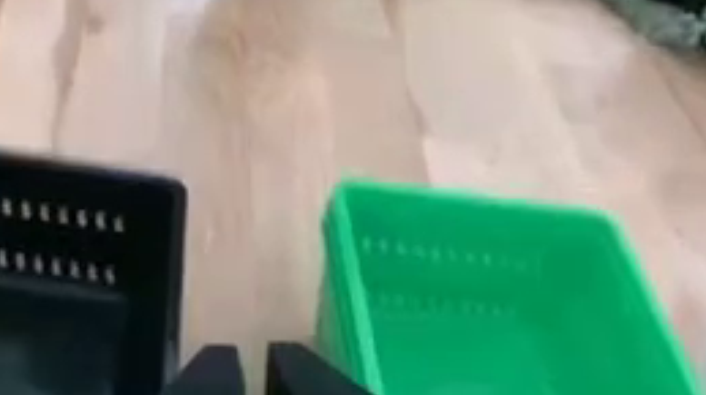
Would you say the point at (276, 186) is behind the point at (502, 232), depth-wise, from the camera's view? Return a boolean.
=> True
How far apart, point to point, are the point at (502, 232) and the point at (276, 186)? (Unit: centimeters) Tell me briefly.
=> roughly 11.8 centimetres
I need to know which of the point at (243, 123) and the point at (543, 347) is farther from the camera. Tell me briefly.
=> The point at (243, 123), I'd say.
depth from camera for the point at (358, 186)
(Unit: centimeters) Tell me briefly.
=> Approximately 32.5 centimetres.
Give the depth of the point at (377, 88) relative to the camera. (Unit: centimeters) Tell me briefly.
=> Close to 50.5 centimetres.
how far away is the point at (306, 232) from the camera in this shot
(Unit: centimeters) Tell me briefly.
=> 40.3 centimetres from the camera.
